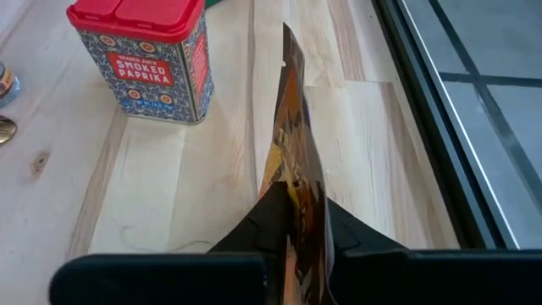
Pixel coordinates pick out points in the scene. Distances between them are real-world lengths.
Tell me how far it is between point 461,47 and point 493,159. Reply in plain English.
approx 824 millimeters

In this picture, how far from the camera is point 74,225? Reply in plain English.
It's about 164 millimeters away.

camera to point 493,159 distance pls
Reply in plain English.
1291 millimeters.

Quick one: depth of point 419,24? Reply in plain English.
Somewhere near 1810 millimeters.

